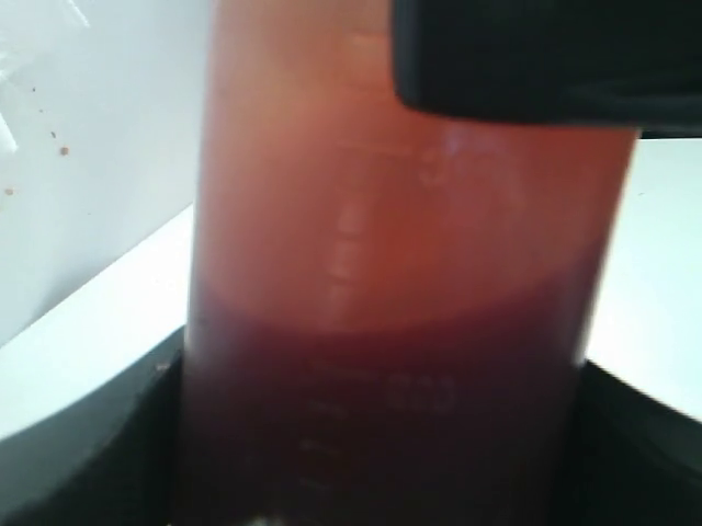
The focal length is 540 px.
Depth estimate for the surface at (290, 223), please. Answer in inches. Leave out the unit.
3.1
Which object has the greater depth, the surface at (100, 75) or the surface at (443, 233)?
surface at (100, 75)
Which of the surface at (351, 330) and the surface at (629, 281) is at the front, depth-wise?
surface at (351, 330)
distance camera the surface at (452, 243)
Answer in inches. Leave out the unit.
3.0
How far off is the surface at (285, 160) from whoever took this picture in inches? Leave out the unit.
3.1
